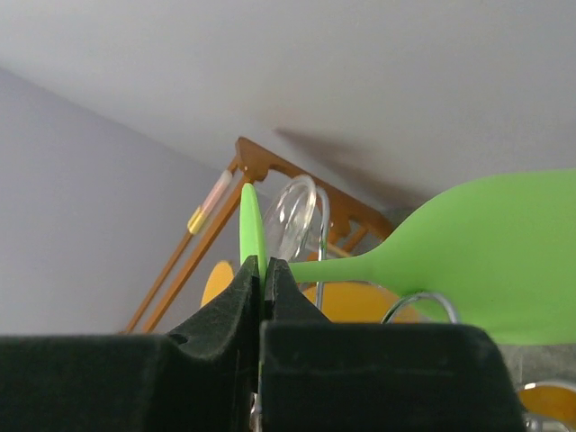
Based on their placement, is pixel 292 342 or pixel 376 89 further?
pixel 376 89

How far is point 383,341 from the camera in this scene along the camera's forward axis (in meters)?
0.03

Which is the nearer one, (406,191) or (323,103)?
(323,103)

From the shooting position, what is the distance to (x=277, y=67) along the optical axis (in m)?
0.43

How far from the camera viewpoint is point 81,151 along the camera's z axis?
755mm

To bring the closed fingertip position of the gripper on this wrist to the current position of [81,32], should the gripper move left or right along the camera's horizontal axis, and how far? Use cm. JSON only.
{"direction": "left", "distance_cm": 26.7}

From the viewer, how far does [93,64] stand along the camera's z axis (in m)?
0.59

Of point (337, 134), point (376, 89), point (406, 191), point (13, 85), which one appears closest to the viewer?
point (376, 89)

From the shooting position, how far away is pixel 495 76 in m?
0.34

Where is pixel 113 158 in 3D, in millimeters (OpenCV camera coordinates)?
(-352, -115, 782)

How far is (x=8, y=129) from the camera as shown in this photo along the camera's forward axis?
2.298 ft

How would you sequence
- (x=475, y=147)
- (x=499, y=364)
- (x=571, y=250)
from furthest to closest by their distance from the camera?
1. (x=475, y=147)
2. (x=571, y=250)
3. (x=499, y=364)

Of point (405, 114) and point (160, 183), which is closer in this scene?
point (405, 114)

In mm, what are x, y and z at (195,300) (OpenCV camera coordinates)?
(-188, 171, 793)

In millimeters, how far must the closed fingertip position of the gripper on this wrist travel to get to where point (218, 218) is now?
410

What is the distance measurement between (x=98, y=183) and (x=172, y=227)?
0.17 metres

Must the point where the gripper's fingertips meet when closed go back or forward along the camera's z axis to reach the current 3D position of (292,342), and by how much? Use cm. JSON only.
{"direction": "back", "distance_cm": 11.6}

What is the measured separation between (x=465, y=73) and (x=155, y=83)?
431 millimetres

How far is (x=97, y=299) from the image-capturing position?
29.70 inches

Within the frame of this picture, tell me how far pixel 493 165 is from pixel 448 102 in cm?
12.3

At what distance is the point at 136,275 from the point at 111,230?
0.10 meters

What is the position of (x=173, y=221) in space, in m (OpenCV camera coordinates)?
(-0.245, 0.013, 0.832)

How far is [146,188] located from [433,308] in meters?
0.75

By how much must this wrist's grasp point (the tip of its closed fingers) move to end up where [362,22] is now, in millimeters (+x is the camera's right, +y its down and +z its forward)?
(70, -182, 179)

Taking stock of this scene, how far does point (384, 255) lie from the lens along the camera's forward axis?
16.2 cm

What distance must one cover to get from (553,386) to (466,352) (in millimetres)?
448

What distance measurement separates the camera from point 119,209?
782 mm
